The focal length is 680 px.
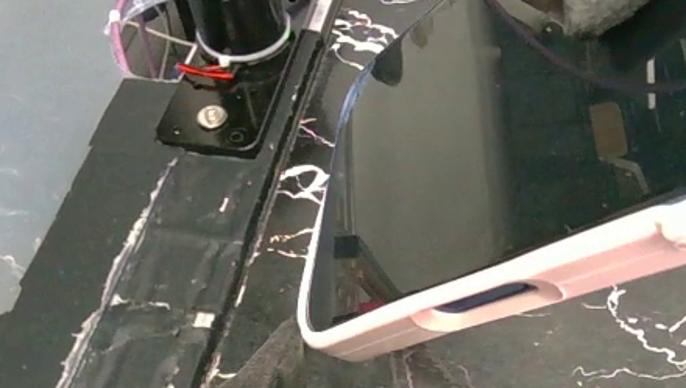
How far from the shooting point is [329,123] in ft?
1.481

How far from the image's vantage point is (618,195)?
7.5 centimetres

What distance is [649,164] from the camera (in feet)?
0.240

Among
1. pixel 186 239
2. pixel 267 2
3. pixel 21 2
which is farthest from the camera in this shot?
pixel 21 2

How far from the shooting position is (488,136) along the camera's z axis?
10.3 cm

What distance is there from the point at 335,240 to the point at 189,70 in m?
0.372

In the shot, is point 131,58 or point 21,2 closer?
point 131,58

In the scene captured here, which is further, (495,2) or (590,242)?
(495,2)

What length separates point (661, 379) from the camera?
1.063ft

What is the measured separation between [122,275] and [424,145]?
31.0cm

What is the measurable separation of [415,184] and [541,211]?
0.034 metres

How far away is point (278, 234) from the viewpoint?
1.308 ft

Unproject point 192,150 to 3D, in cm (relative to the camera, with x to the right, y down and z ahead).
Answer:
(-9.6, -2.7, 44.5)

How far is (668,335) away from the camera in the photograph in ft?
1.111

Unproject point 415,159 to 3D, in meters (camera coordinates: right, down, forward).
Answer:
(0.013, -0.006, 0.120)

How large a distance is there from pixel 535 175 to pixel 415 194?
2.9cm

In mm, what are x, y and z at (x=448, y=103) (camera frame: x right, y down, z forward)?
(18, -15, 118)

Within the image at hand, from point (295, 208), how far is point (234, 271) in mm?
54

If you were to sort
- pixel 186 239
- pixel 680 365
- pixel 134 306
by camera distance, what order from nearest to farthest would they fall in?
1. pixel 680 365
2. pixel 134 306
3. pixel 186 239

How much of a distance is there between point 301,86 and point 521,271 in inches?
15.80

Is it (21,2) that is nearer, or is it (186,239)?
(186,239)

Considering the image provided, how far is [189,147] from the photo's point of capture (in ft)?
1.459

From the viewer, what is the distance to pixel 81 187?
1.418 feet
